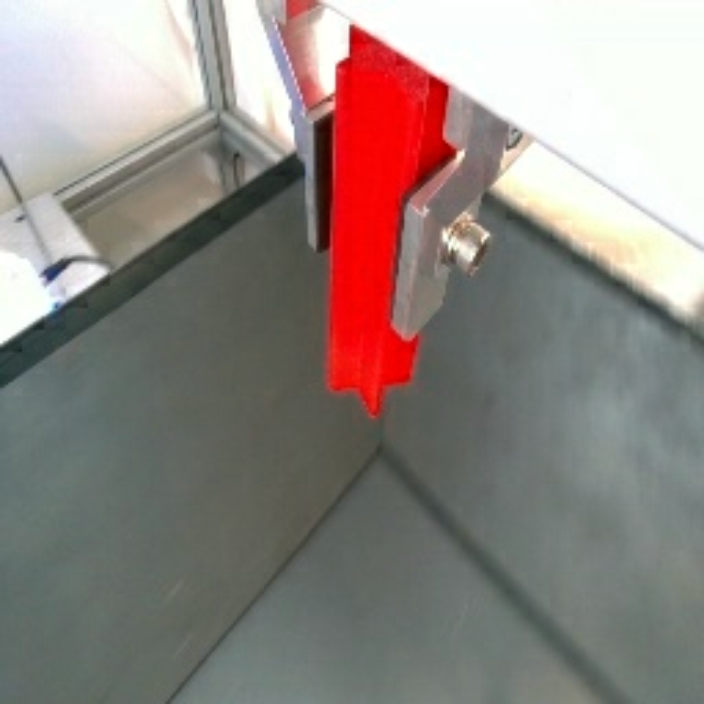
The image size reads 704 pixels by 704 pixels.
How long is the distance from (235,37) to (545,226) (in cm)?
60.4

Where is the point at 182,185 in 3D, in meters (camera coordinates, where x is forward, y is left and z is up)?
(0.830, 0.311, 0.246)

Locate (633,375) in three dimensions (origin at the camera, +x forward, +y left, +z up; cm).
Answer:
(33.4, -22.7, -1.2)

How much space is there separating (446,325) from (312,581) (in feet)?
0.699

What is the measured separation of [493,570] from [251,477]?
22.3 centimetres

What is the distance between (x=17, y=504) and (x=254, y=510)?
6.40 inches

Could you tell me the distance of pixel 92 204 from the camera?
0.691 metres

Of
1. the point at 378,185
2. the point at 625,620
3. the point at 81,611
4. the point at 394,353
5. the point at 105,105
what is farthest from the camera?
the point at 105,105

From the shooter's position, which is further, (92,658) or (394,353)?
(92,658)

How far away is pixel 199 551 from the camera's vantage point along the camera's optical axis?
337 millimetres

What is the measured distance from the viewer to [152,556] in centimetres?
31.8

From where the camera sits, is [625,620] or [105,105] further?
[105,105]

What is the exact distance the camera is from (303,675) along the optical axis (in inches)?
13.44

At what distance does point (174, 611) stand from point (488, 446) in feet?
0.912

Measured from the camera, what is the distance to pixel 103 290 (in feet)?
0.999

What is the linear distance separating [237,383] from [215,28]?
1.910ft

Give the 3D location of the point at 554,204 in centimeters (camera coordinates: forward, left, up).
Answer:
(44.9, -22.1, 11.8)

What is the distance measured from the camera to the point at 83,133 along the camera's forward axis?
27.30 inches

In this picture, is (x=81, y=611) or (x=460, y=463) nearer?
(x=81, y=611)

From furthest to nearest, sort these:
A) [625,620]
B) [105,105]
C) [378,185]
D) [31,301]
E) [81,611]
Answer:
[105,105], [31,301], [625,620], [81,611], [378,185]

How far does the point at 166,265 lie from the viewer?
1.069ft

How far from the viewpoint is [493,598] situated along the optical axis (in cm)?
37.3

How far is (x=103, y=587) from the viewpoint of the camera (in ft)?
0.987
